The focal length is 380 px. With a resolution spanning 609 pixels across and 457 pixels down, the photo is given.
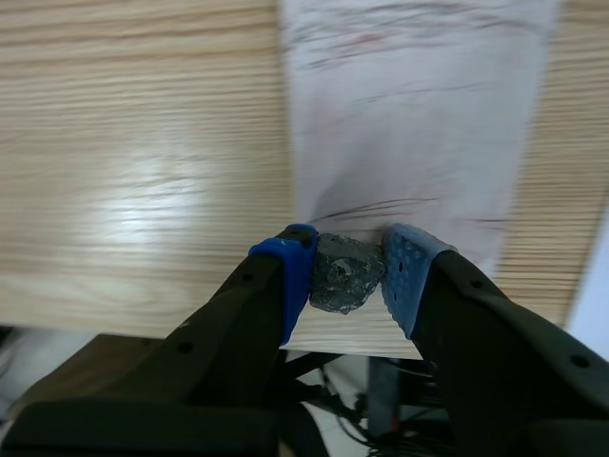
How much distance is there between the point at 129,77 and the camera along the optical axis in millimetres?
114

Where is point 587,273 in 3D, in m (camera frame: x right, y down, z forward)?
(0.093, 0.013, 0.123)

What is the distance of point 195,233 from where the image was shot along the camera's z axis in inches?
5.59

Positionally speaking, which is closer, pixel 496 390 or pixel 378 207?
pixel 496 390

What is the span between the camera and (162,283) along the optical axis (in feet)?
0.522

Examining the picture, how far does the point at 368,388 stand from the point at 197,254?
1.406 feet

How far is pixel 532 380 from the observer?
0.234 ft

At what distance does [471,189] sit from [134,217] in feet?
0.389

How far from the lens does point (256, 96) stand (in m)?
0.111

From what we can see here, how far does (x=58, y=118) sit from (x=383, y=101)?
10.9 centimetres

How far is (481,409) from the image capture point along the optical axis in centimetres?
8.8

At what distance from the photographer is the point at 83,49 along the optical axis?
11.2 centimetres

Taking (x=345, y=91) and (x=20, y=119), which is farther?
(x=20, y=119)

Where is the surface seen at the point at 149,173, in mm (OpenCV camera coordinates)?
(-56, -22, 131)

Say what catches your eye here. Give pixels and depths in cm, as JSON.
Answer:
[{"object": "white rectangular streak plate", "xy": [419, 124], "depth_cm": 9.6}, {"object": "pale wooden table", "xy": [143, 143], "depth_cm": 12.5}]

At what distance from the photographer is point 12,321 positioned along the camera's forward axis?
193 mm

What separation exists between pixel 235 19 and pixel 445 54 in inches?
2.21

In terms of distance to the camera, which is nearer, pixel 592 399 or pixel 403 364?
pixel 592 399
